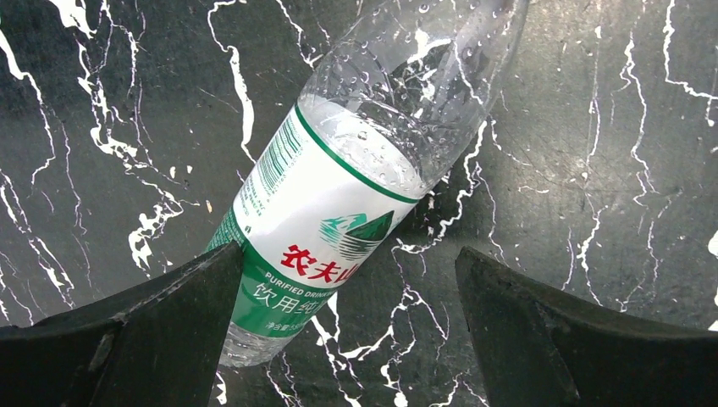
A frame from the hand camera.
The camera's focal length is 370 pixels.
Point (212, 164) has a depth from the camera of 20.5 cm.
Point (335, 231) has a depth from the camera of 13.8 cm.
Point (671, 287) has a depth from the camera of 17.3 cm.
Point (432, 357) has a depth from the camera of 22.0 cm.
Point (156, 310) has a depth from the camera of 8.7 cm.
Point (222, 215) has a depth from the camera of 21.6 cm.
